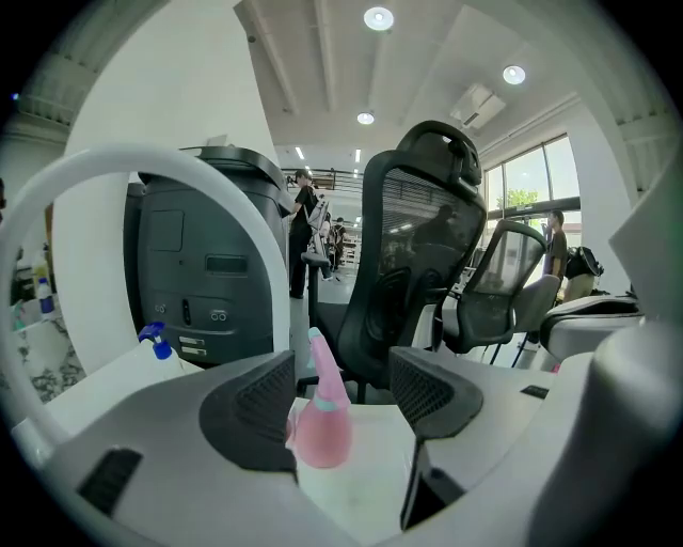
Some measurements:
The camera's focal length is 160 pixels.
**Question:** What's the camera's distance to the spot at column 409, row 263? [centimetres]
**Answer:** about 46.2cm

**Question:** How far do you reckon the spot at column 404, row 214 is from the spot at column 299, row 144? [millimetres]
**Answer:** about 6149mm

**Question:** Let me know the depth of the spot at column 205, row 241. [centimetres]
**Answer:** about 36.2cm

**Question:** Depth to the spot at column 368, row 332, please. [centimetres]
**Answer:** about 48.4cm

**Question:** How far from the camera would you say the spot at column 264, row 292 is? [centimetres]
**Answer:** about 46.1cm

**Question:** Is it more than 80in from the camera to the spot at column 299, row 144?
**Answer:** yes

